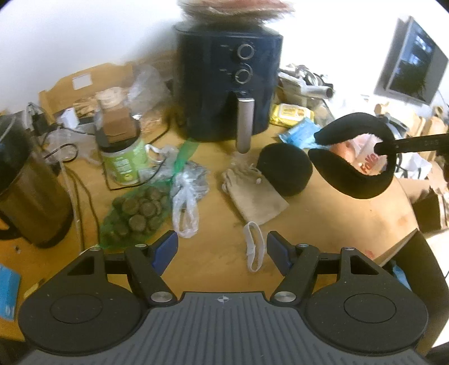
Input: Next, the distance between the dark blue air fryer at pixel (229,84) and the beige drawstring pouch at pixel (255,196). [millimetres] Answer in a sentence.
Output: The segment joining the dark blue air fryer and the beige drawstring pouch has a length of 225 mm.
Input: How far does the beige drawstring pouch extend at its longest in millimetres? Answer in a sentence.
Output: Physically, the beige drawstring pouch is about 138 mm in length.
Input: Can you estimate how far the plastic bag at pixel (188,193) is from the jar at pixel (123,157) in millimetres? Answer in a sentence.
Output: The straight-line distance between the jar and the plastic bag is 141 mm.
